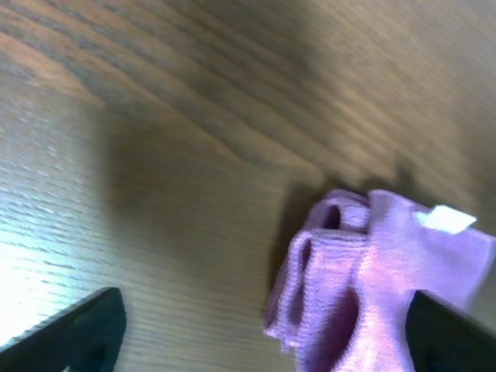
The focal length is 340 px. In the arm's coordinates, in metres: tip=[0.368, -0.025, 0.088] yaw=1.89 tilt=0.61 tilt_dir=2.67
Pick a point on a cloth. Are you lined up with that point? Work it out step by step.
Cloth: at (366, 257)
Going straight down, the gripper lands at: (179, 241)
Error right in the picture ~ 0.090 m
Error up in the picture ~ -0.009 m
Picture right, in the arm's axes = (cos(yaw), sin(yaw)) = (cos(1.89), sin(1.89)) = (-0.314, 0.949)
Picture up, in the arm's axes = (-sin(yaw), cos(yaw)) = (-0.949, -0.314)
Move = error right * picture right + error up * picture up = 0.090 * (-0.314, 0.949) + (-0.009) * (-0.949, -0.314) = (-0.020, 0.088) m
Target = tip + move = (0.368, -0.025) + (-0.020, 0.088) = (0.348, 0.063) m
Length of the move = sqrt((-0.020)**2 + 0.088**2) = 0.090 m
Lined up (within 0.02 m)? 0.090 >= 0.02, so no
